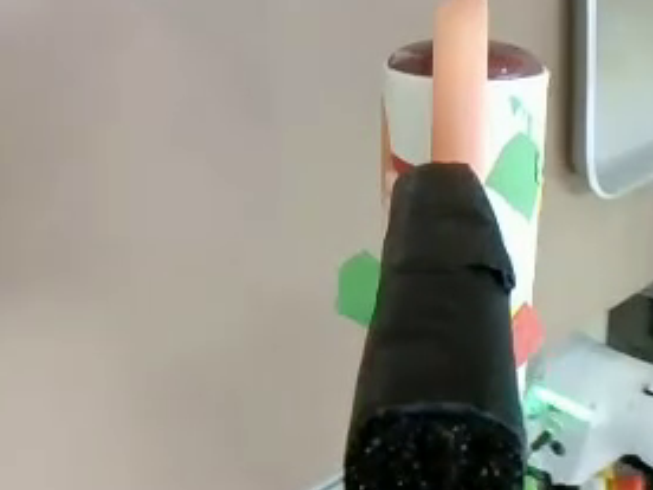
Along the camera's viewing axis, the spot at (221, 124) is 447mm out.
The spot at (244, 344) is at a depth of 491mm.
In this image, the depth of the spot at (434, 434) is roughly 89mm.
